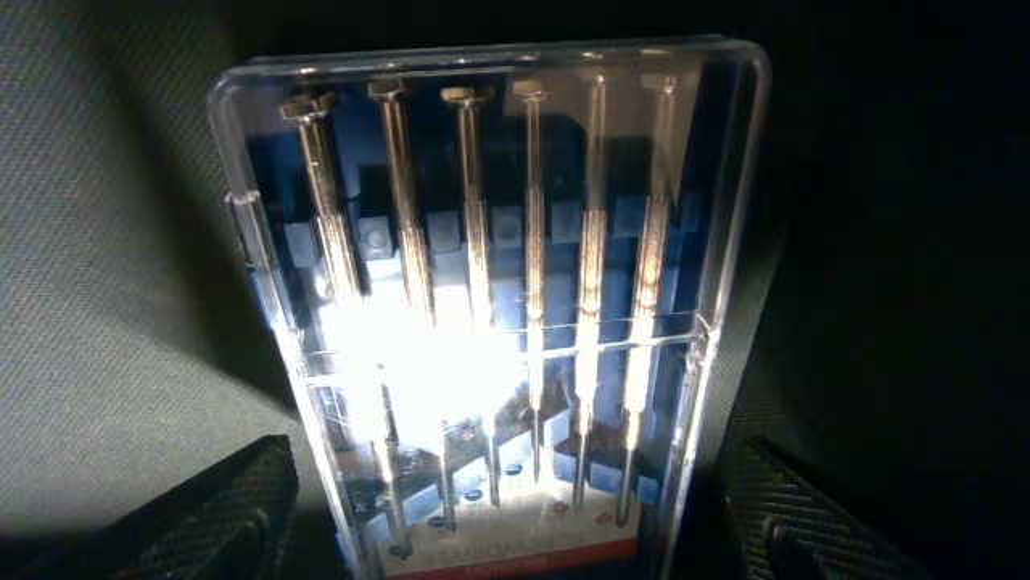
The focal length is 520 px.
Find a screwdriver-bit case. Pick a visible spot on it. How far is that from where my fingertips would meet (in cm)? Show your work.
Where the fingertips would meet: at (509, 480), depth: about 9.5 cm
Screwdriver-bit case: at (488, 198), depth: about 7.6 cm
Ahead = object depth - fingertip depth = 7.6 - 9.5 = -1.9 cm
Right of the fingertips: about -0.3 cm
Down from the fingertips: about -4.8 cm
Total distance = sqrt(ahead^2 + right^2 + down^2) = sqrt((-1.9)^2 + (-0.3)^2 + (-4.8)^2) = 5.2 cm
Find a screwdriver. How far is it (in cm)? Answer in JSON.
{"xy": [663, 194], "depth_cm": 8.1}
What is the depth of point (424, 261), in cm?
7.9
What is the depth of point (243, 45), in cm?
7.4
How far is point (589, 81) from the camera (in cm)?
7.1
